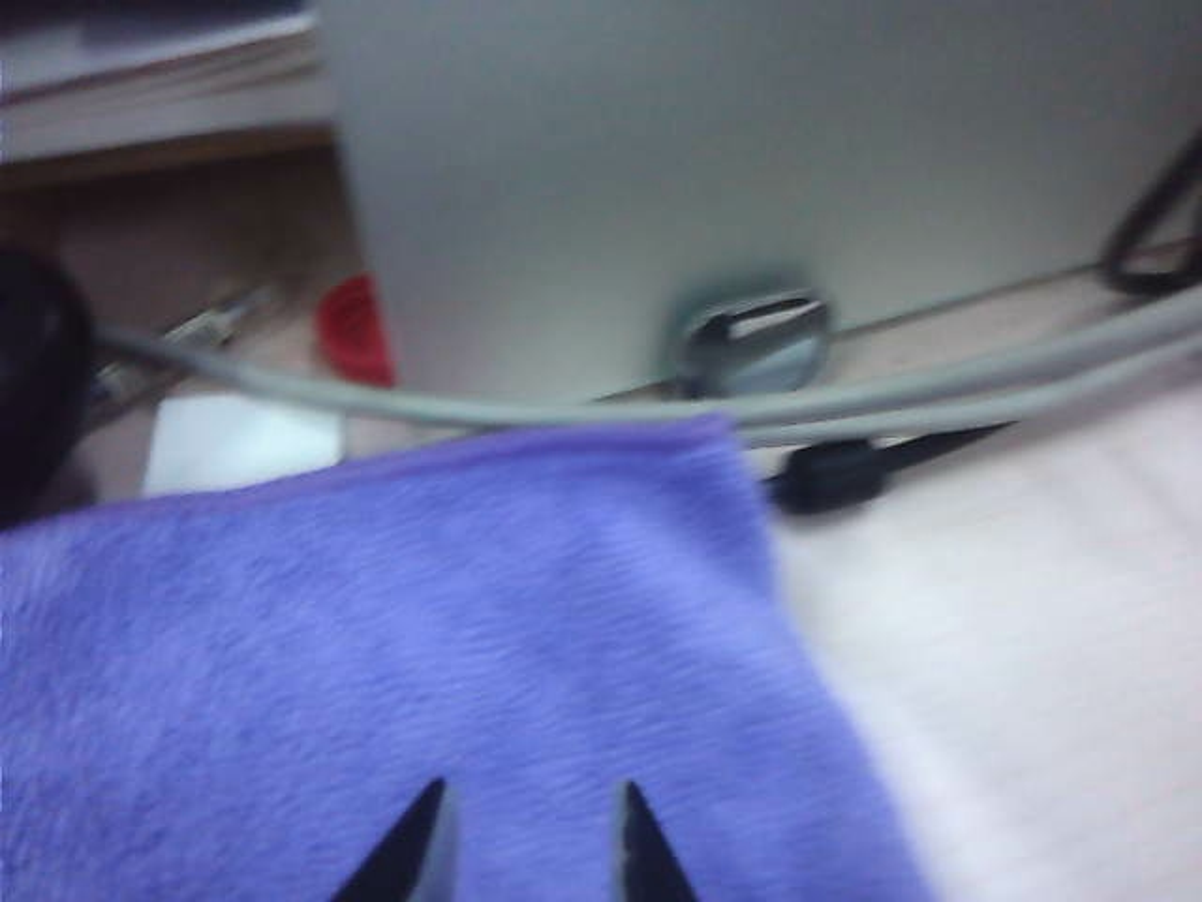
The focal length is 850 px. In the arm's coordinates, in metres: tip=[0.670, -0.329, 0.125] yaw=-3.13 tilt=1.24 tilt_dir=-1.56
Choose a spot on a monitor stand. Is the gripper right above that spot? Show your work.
Monitor stand: pixel (752, 188)
Where the gripper would land: (543, 894)
Offset right in the image ≈ 0.035 m
Offset up in the image ≈ 0.126 m
Image right, in the arm's axes = (cos(yaw), sin(yaw)) = (cos(-3.13), sin(-3.13)) = (-1.000, -0.012)
Image up, in the arm's axes = (-sin(yaw), cos(yaw)) = (0.012, -1.000)
Move = offset right × image right + offset up × image up = 0.035 × (-1.000, -0.012) + 0.126 × (0.012, -1.000) = (-0.033, -0.126) m
New position = tip + move = (0.670, -0.329) + (-0.033, -0.126) = (0.637, -0.455) m
Length of the move = √((-0.033)² + (-0.126)²) = 0.130 m
Lined up (within 0.02 m)? 0.130 ≥ 0.02, so no
